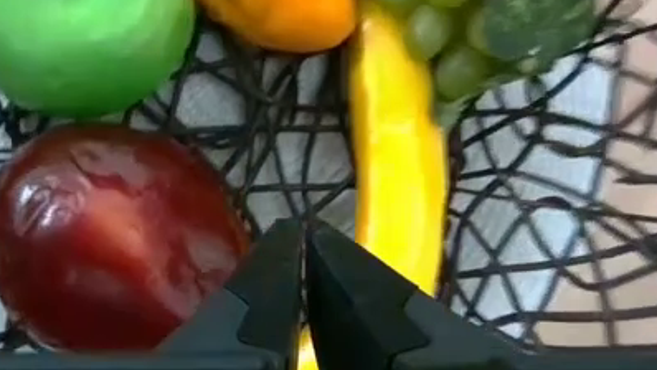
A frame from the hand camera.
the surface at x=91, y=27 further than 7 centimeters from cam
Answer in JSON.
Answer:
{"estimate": true}
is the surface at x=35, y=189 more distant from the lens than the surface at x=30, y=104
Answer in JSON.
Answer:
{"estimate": false}
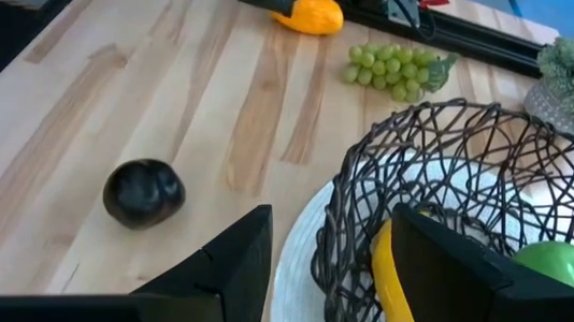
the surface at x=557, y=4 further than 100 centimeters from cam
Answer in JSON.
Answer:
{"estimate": true}
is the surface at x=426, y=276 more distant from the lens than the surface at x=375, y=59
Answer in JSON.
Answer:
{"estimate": false}
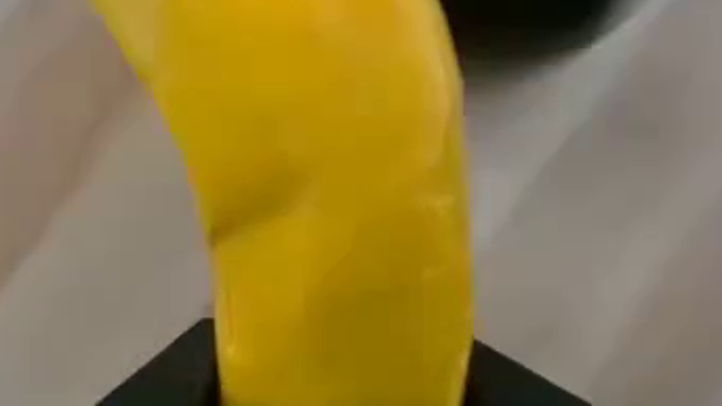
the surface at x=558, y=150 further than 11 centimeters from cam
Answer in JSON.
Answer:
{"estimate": true}
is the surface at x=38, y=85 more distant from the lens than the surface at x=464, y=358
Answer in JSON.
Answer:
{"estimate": true}
